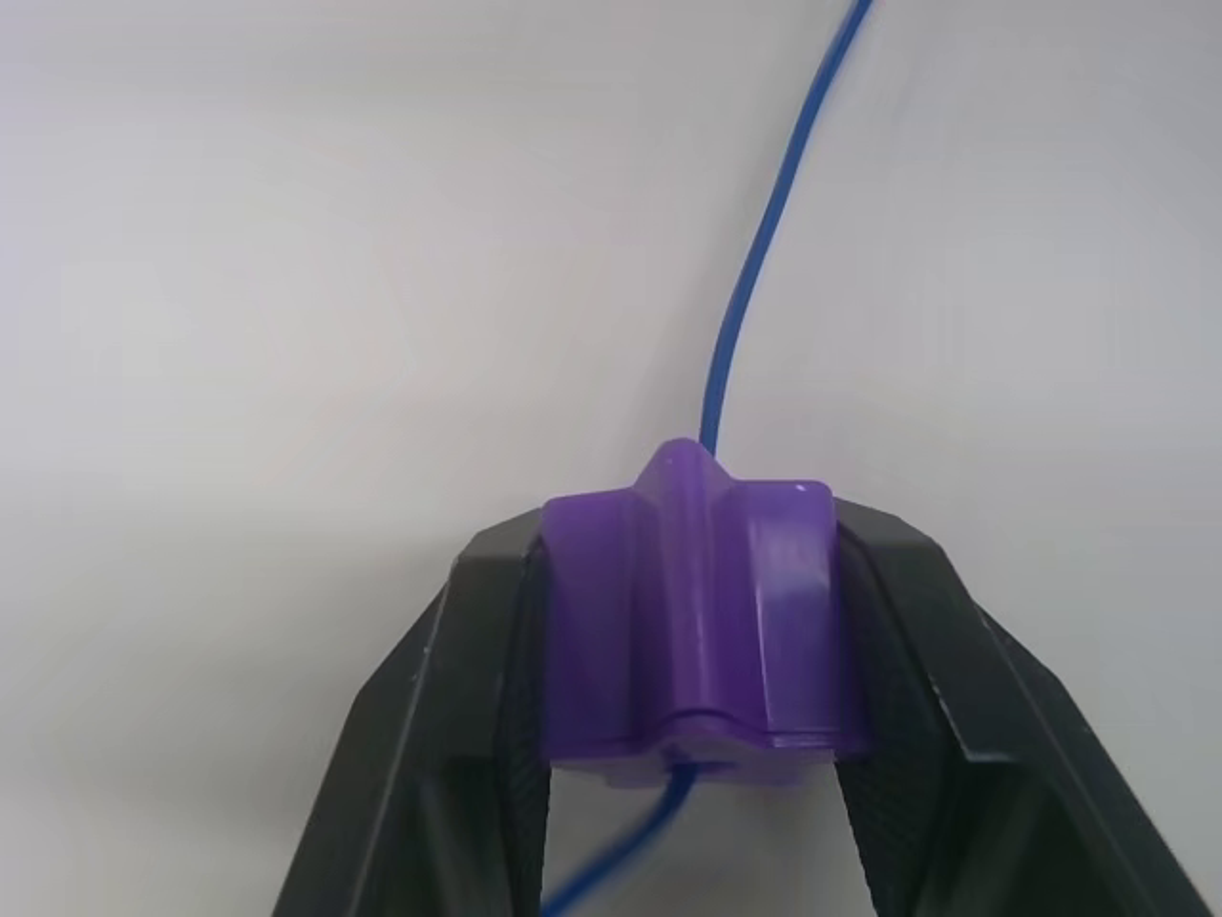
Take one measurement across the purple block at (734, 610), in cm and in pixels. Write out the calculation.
Actual span ~ 3.0 cm
Opposite edges: (548, 613), (839, 609)
Span in the image = sqrt((839 - 548)**2 + (613 - 609)**2) = 291 px
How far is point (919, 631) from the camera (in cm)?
6.5
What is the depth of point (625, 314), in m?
0.127
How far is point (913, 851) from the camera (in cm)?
6.4
